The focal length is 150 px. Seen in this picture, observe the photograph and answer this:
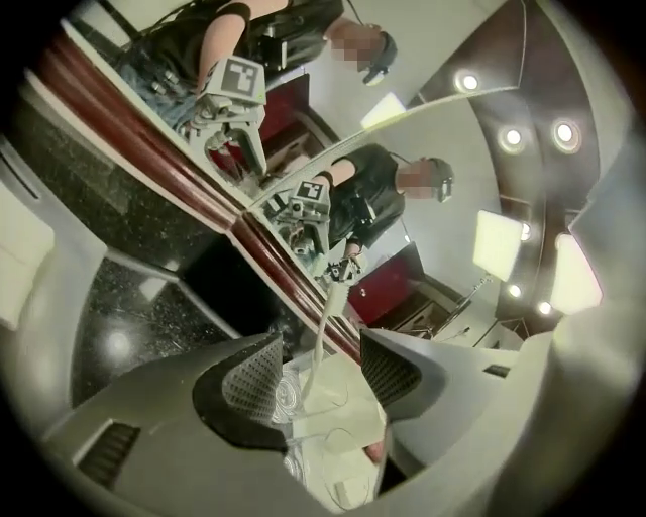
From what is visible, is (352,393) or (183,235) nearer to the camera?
(183,235)

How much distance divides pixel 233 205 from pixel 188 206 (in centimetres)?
4.1

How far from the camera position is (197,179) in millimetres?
94

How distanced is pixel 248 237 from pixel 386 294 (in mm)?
1990

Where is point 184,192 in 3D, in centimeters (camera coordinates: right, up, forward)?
(-10.9, 5.1, 9.3)

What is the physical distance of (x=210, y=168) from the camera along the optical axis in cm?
9.7

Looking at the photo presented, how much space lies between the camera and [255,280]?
0.164 m

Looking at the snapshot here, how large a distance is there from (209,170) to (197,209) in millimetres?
36

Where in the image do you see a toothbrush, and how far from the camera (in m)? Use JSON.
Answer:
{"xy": [319, 344], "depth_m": 0.145}

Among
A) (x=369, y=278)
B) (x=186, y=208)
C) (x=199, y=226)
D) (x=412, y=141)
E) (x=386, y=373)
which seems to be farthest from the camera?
(x=369, y=278)

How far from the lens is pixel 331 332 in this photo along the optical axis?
203 mm

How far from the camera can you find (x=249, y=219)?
0.146 metres

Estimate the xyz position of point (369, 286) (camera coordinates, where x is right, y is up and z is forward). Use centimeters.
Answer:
(59.7, -36.8, 175.3)

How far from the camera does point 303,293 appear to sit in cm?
17.8

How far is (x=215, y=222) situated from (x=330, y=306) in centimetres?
13.6

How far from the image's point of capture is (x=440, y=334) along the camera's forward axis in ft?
4.039

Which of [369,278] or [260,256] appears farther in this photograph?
[369,278]

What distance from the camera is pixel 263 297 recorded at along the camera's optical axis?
0.564 ft
